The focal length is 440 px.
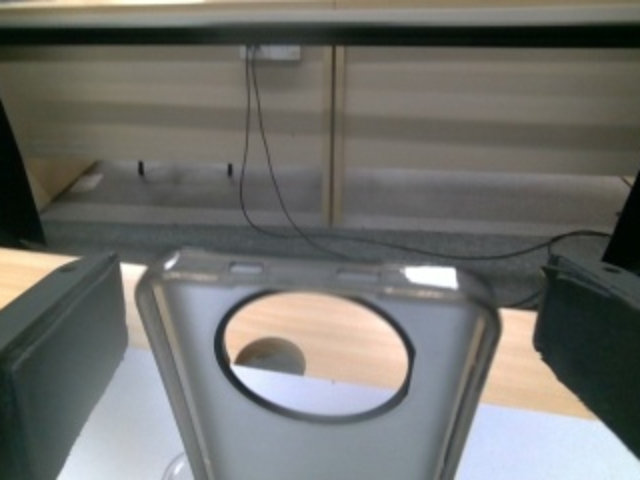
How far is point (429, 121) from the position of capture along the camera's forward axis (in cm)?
130.9

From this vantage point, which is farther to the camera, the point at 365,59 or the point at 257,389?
the point at 365,59

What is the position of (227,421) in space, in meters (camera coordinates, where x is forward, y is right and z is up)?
(0.126, -0.027, -0.053)

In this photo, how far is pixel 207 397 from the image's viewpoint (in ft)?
0.392

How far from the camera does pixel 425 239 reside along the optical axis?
1.556 metres

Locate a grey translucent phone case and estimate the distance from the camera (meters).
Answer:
(317, 399), 0.253 meters

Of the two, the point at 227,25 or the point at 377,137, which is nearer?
the point at 227,25

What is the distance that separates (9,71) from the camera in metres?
1.300

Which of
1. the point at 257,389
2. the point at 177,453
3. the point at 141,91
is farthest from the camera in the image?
the point at 141,91

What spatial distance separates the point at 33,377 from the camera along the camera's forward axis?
0.060 metres

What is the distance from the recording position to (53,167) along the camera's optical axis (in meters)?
1.770

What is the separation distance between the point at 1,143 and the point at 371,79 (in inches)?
40.07

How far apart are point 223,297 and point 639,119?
59.42 inches

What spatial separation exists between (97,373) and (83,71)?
1493mm

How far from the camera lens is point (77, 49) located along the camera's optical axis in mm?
1247

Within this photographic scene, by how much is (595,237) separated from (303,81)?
113.5cm

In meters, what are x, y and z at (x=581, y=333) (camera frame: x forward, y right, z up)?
(0.085, 0.049, -0.018)

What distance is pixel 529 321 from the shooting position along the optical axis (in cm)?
33.6
